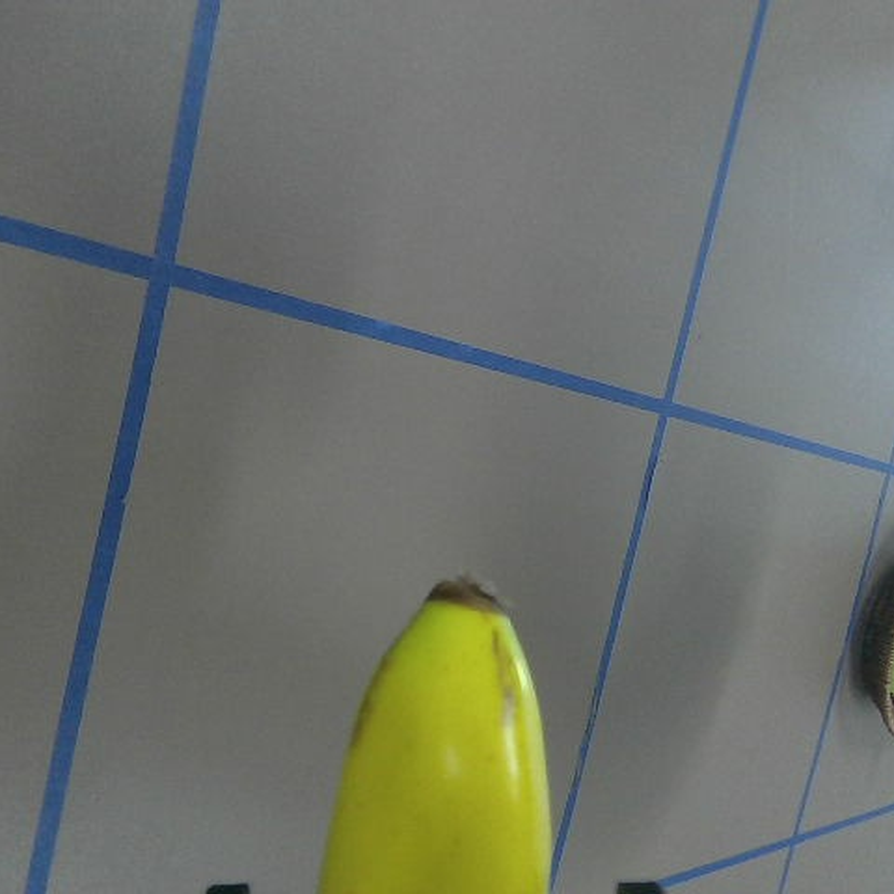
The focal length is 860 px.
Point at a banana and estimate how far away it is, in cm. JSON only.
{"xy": [444, 799], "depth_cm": 13.2}
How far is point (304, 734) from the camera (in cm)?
48.0
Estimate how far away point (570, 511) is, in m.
0.581
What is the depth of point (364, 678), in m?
0.498
